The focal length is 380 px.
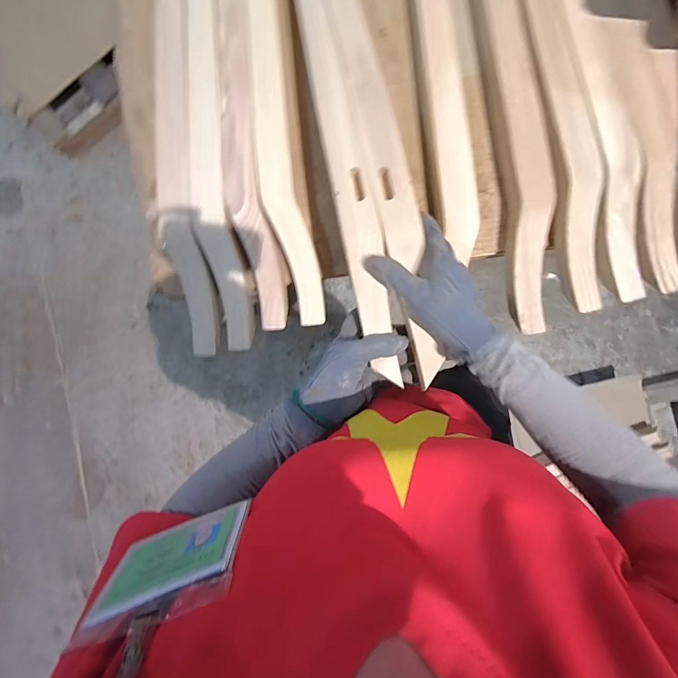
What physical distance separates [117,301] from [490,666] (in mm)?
1525

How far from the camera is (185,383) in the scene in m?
1.370

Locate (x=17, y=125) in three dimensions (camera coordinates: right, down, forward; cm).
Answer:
(-110.3, -73.3, 131.6)

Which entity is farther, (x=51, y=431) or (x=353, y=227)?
(x=51, y=431)

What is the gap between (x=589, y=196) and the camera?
18.99 inches

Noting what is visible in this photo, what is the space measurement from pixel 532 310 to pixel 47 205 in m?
1.624

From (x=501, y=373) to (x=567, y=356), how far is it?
1176 millimetres

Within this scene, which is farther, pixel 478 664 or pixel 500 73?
pixel 500 73

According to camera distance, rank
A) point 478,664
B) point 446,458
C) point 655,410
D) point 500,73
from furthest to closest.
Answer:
point 655,410 → point 500,73 → point 446,458 → point 478,664

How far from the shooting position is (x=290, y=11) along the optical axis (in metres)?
0.514

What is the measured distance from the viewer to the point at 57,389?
141.3 centimetres

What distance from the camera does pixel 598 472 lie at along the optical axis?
32.1cm

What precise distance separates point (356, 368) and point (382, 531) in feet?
0.581

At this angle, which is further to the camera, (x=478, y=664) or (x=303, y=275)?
(x=303, y=275)

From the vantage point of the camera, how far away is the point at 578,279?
1.613 feet

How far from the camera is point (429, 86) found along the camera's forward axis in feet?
1.602

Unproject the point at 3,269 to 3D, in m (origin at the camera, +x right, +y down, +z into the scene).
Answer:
(-1.235, -0.256, 1.413)

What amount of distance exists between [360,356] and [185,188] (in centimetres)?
32.6

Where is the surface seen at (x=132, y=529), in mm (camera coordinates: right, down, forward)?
(-194, 180, 360)

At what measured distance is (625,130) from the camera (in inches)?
18.75

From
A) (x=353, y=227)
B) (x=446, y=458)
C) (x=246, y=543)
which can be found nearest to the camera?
(x=246, y=543)

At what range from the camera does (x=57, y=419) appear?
143.7cm

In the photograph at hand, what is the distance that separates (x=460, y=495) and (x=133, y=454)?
1.448 metres
